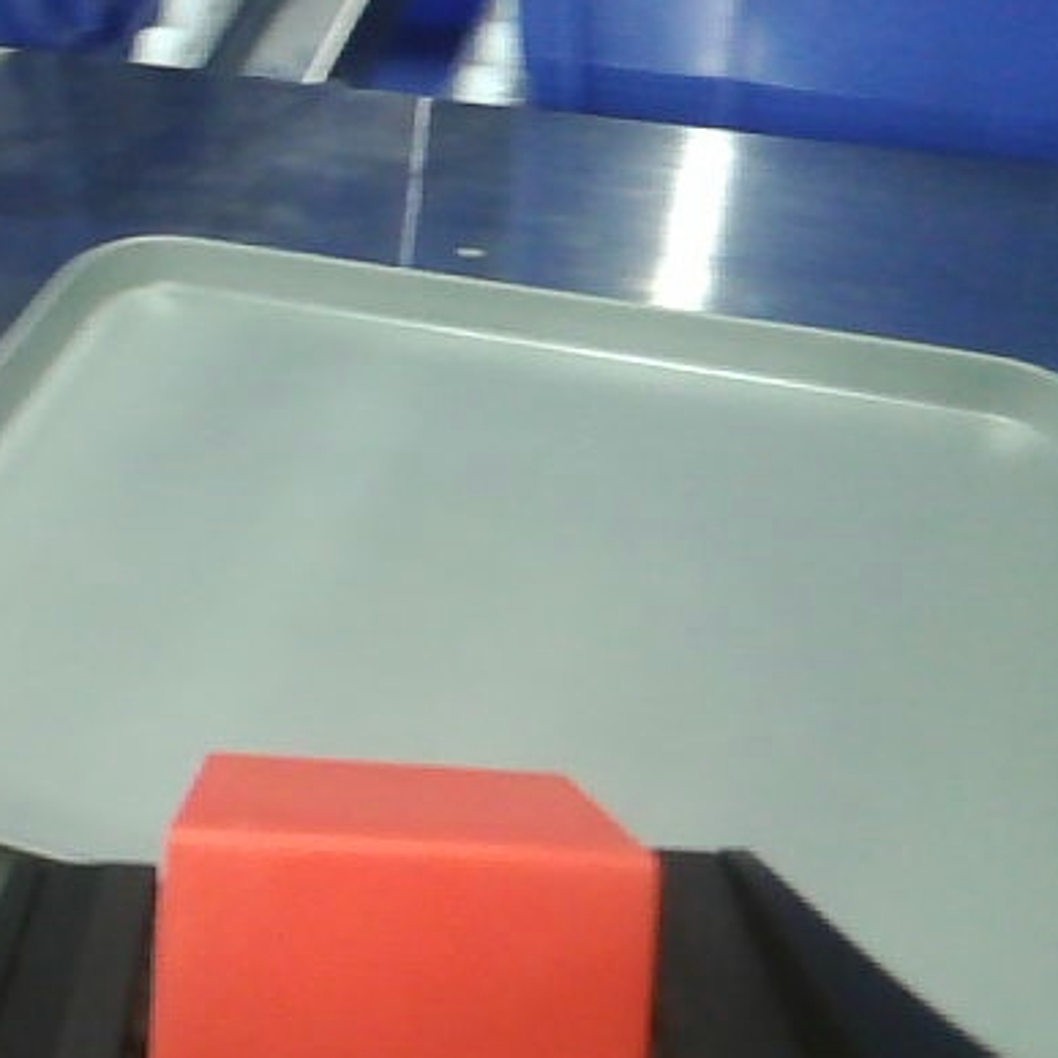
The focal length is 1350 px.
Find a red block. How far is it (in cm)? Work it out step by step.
Pixel: (396, 1026)
Opposite edges: (151, 1015), (652, 1040)
Size in the image = √((652 − 151)² + (1040 − 1015)²) = 502 px
True size ≈ 3.4 cm
Distance = focal length × true size / size in the image = 1350 × 3.4 / 502 = 9.1 cm
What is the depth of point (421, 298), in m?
0.449
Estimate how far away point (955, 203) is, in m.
0.466
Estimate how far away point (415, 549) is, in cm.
37.9
